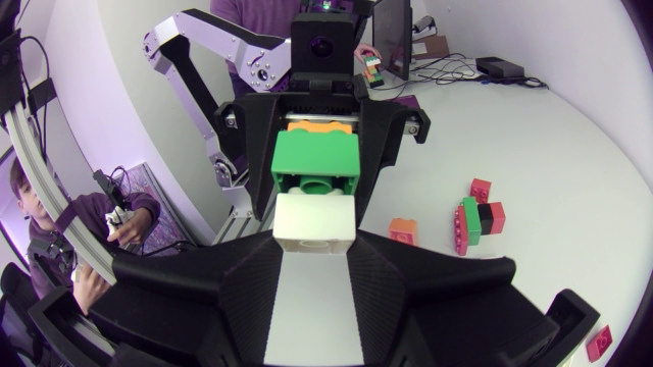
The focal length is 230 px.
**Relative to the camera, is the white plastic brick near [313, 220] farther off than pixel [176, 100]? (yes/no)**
No.

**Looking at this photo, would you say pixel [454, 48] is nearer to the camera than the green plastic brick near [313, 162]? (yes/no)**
No.

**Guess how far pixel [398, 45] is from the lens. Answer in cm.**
Approx. 74.4cm.

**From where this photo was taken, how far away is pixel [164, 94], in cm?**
Approx. 109.9cm.

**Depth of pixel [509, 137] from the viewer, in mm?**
Approx. 382mm.

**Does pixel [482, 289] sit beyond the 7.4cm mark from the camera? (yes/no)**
No.

